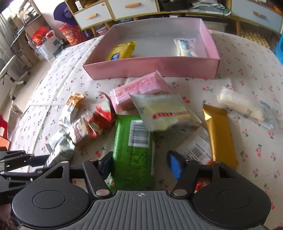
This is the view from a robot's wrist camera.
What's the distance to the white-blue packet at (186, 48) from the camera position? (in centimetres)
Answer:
21.4 centimetres
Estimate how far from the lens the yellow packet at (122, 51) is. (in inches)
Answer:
9.8 inches
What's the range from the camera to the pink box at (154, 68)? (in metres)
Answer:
0.212 metres
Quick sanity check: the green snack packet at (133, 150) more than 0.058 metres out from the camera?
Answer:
yes
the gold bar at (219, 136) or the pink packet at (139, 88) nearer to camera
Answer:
the gold bar
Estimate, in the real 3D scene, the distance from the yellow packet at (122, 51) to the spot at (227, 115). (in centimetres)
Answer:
23.3 centimetres
